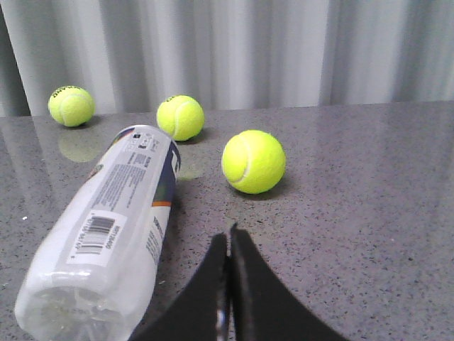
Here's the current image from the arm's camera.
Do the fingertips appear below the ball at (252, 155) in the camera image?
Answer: yes
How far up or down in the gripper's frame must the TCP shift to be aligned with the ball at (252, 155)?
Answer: down: 44 millimetres
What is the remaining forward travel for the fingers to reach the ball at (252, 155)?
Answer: about 226 millimetres
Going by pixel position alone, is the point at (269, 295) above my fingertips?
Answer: no
